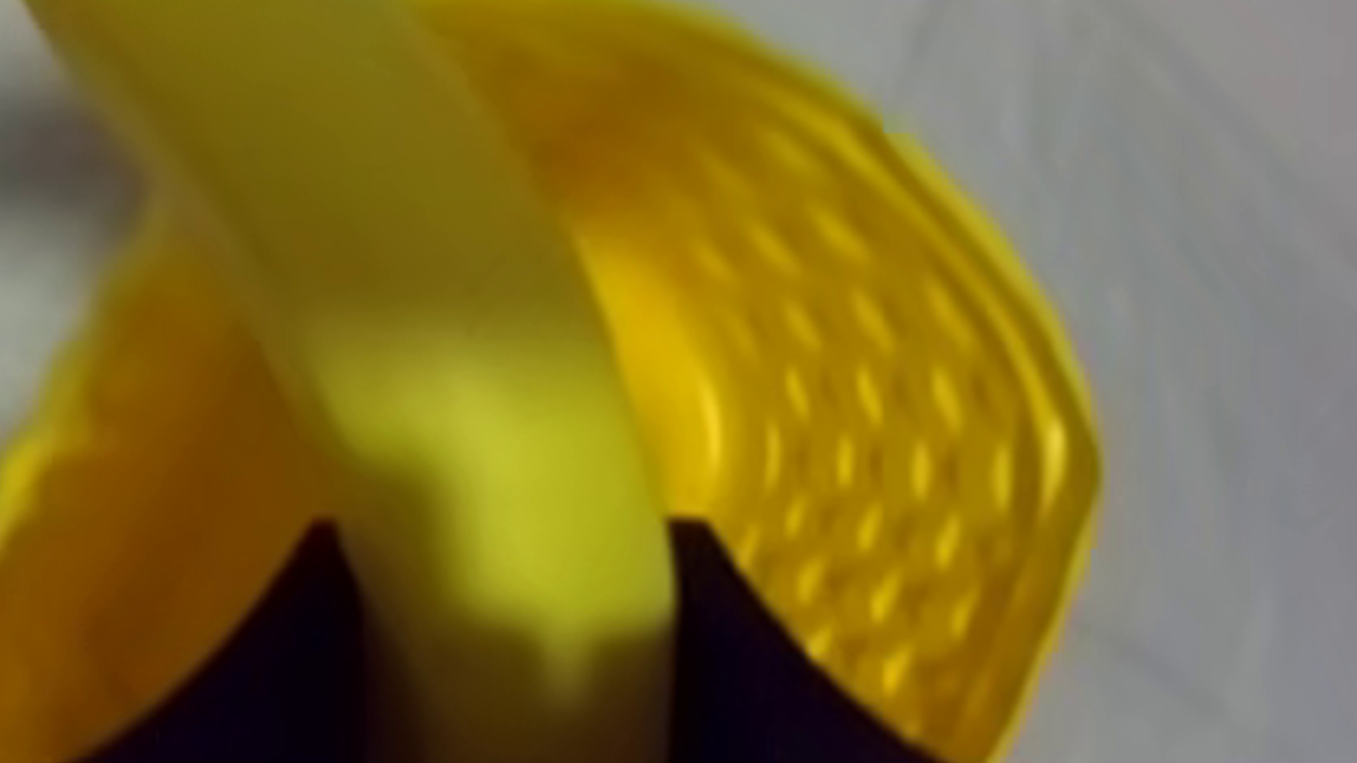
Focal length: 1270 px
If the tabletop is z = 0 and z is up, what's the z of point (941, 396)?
0.066 metres
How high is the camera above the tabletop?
0.277 metres
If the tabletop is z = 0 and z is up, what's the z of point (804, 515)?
0.028 metres
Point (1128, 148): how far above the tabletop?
0.000 metres
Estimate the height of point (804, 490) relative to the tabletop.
0.026 metres
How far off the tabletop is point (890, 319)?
0.063 metres
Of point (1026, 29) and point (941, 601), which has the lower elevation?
point (1026, 29)
